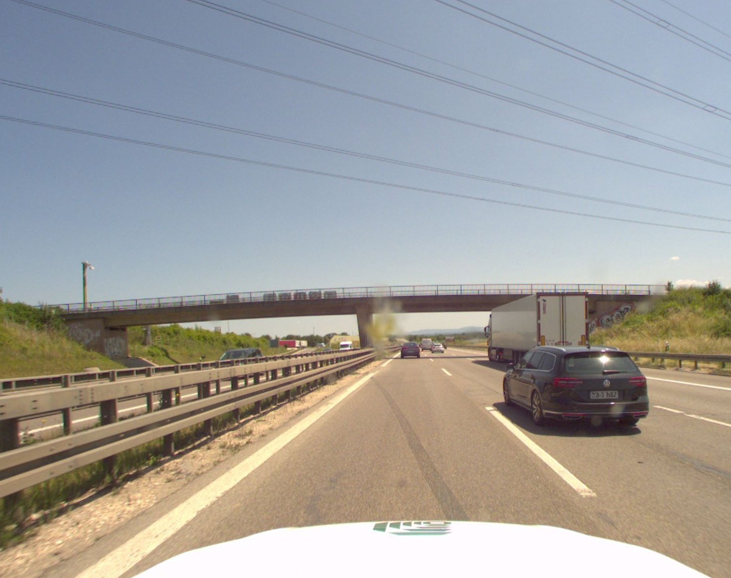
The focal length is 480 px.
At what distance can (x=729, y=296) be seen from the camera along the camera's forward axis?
42.0 meters

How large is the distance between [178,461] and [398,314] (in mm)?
45839

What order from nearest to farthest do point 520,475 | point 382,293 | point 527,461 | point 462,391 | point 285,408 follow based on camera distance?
point 520,475
point 527,461
point 285,408
point 462,391
point 382,293

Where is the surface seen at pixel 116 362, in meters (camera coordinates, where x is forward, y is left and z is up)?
(51.46, 25.42, -7.67)

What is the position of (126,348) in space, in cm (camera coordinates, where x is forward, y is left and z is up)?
(5584, 2644, -672)

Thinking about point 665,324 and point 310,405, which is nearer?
point 310,405

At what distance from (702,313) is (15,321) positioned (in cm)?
6076

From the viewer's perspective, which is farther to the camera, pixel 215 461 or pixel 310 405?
pixel 310 405

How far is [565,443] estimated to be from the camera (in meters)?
6.53

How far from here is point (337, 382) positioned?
18964mm

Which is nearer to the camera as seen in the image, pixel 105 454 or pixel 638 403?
pixel 105 454

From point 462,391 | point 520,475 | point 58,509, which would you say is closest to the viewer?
point 58,509

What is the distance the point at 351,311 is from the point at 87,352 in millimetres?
27464

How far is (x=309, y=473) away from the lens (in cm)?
573

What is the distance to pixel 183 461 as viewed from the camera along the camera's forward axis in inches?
264

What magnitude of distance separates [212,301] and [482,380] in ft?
139

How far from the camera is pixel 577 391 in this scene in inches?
247

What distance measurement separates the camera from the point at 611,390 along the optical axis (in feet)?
20.1

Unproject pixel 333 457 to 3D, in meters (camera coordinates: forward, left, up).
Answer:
(6.50, 0.41, -2.31)

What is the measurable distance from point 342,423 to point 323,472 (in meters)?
3.70

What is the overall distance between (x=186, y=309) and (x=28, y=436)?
4425 cm

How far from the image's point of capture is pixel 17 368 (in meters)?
37.6

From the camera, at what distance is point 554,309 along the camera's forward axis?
2242 centimetres
